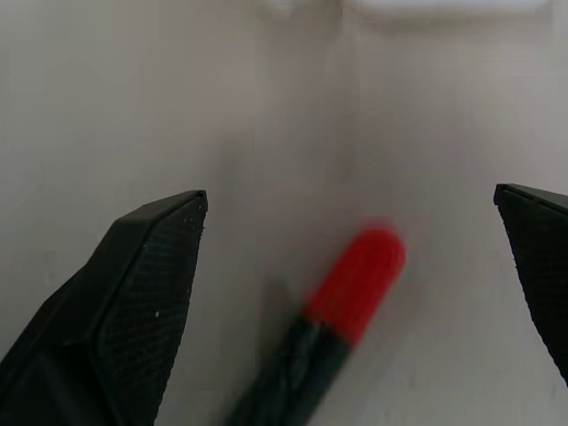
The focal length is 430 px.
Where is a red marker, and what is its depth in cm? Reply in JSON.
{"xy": [289, 388], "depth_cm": 11.9}
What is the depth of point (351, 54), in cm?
14.8
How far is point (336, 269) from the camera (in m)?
0.128
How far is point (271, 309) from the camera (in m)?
0.124
